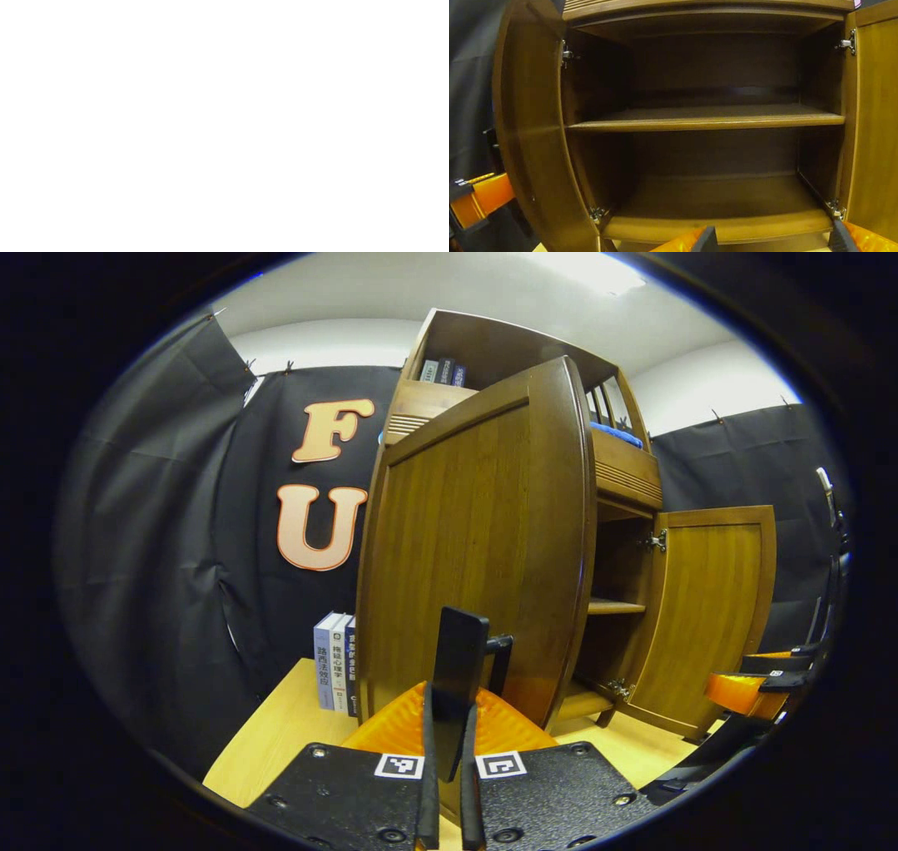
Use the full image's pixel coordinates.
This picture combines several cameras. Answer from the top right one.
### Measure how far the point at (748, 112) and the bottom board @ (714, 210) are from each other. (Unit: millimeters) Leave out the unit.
338

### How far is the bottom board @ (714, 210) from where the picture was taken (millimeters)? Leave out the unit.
654

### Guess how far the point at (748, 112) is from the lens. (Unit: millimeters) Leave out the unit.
526

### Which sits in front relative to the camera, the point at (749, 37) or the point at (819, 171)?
point at (819, 171)

